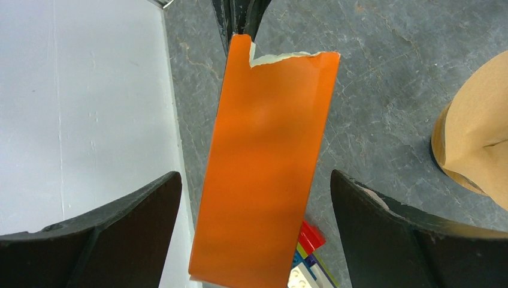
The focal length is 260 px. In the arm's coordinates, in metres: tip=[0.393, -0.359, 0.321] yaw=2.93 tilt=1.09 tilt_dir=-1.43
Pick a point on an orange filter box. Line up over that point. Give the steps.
Orange filter box: pixel (277, 87)
Spot straight below the gripper: (254, 177)
Offset right in the picture ≈ 0.028 m
Offset up in the picture ≈ 0.042 m
Picture right, in the arm's axes = (cos(yaw), sin(yaw)) = (cos(2.93), sin(2.93)) = (-0.978, 0.210)
Picture up, in the arm's axes = (-sin(yaw), cos(yaw)) = (-0.210, -0.978)
Move = offset right × picture right + offset up × picture up = 0.028 × (-0.978, 0.210) + 0.042 × (-0.210, -0.978) = (-0.036, -0.035) m
Target = tip + move = (0.393, -0.359) + (-0.036, -0.035) = (0.357, -0.394) m
Distance to move = √((-0.036)² + (-0.035)²) = 0.050 m
Lined up to begin with (within 0.02 m)? 0.050 ≥ 0.02, so no
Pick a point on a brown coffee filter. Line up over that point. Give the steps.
Brown coffee filter: pixel (469, 148)
Spot straight below the gripper: (254, 177)
Offset right in the picture ≈ 0.115 m
Offset up in the picture ≈ 0.021 m
Picture right, in the arm's axes = (cos(yaw), sin(yaw)) = (cos(2.93), sin(2.93)) = (-0.978, 0.210)
Picture up, in the arm's axes = (-sin(yaw), cos(yaw)) = (-0.210, -0.978)
Move = offset right × picture right + offset up × picture up = 0.115 × (-0.978, 0.210) + 0.021 × (-0.210, -0.978) = (-0.117, 0.004) m
Target = tip + move = (0.393, -0.359) + (-0.117, 0.004) = (0.276, -0.355) m
Distance to move = √((-0.117)² + 0.004²) = 0.117 m
Lined up to begin with (within 0.02 m)? 0.117 ≥ 0.02, so no
